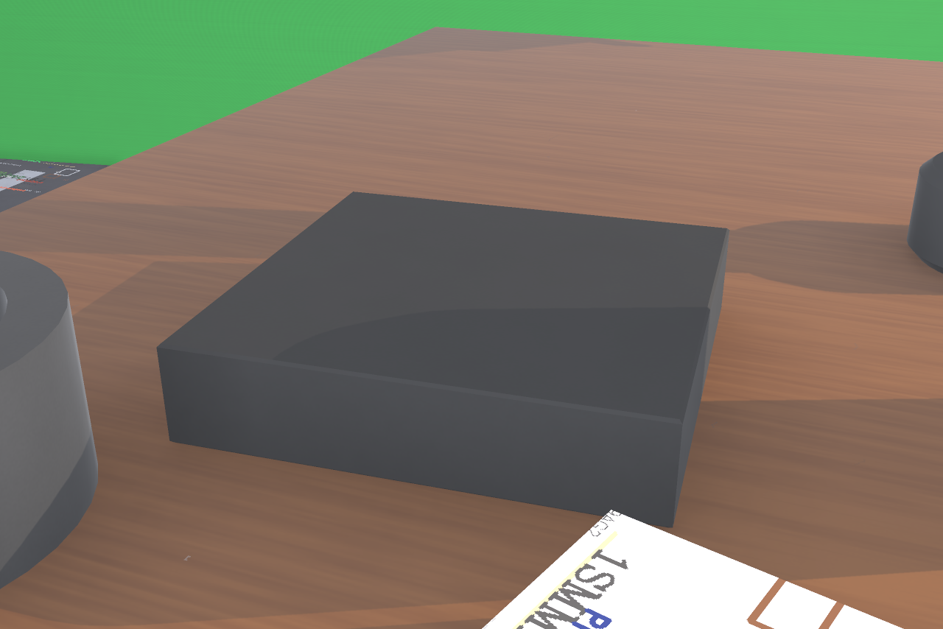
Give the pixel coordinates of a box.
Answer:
[464, 353]

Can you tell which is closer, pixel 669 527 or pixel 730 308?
pixel 669 527

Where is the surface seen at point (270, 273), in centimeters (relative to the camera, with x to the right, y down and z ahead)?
(-5.9, -1.2, 31.3)

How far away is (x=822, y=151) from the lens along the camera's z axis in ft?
1.739

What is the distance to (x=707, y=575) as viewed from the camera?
19.4 cm

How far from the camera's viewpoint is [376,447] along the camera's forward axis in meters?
0.264

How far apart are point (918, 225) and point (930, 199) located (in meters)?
0.013

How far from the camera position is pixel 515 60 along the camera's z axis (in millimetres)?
729

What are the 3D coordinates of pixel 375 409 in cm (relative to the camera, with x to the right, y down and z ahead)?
(-2.3, 2.3, 26.0)

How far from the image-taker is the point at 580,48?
0.766 metres

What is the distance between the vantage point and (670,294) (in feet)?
0.981

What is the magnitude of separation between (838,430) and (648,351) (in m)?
0.063

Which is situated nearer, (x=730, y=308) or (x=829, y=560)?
(x=829, y=560)

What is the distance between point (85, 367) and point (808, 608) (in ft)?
0.739

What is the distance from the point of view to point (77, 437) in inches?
9.86

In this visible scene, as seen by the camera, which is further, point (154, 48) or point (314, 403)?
point (154, 48)

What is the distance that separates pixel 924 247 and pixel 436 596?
0.823ft

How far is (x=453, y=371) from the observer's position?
0.847 feet
